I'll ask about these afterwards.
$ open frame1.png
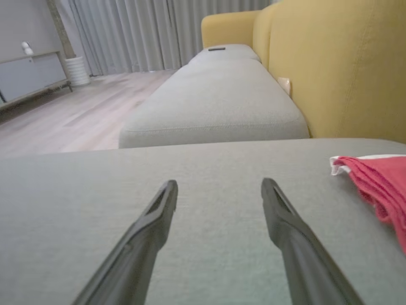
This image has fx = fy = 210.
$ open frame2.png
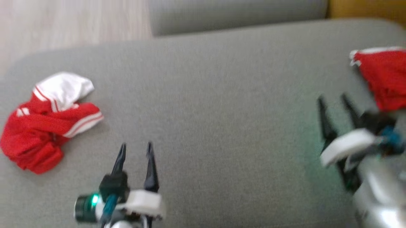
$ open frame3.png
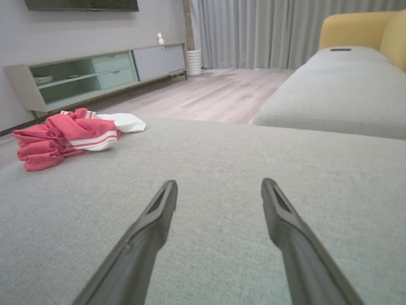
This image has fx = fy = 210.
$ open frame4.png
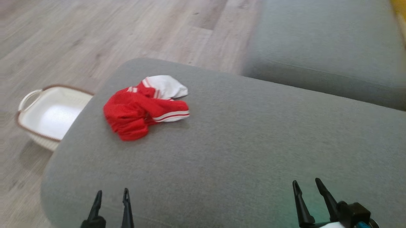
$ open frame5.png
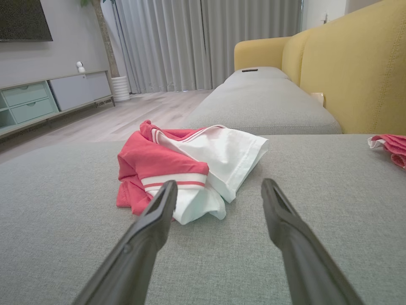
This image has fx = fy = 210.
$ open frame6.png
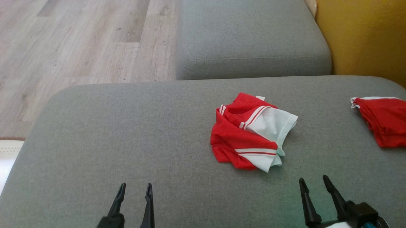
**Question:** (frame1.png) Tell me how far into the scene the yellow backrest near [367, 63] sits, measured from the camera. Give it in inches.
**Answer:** 15.7 in

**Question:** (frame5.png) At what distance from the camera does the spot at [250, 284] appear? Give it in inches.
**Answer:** 6.7 in

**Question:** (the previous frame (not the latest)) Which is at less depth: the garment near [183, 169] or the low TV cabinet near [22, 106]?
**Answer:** the garment

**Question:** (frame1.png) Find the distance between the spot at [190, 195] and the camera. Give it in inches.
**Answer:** 10.2 in

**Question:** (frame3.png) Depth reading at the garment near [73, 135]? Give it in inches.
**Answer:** 15.2 in

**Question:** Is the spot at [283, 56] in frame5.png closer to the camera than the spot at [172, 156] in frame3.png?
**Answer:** no

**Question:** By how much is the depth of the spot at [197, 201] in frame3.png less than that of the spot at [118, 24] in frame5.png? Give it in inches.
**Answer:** 140.7 in

